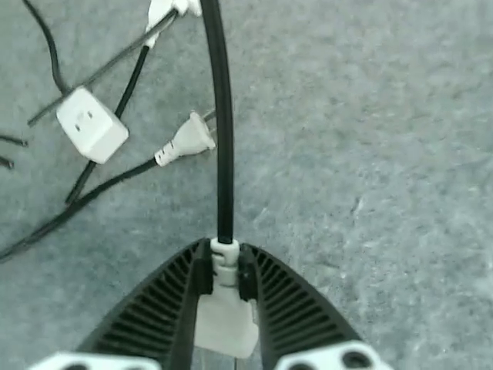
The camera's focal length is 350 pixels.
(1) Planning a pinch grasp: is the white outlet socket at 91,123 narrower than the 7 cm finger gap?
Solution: Yes
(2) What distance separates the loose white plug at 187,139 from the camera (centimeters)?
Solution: The loose white plug at 187,139 is at a depth of 22 cm.
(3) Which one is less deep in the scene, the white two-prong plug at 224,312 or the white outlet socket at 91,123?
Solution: Of the white two-prong plug at 224,312 and the white outlet socket at 91,123, the one in front from the camera's view is the white two-prong plug.
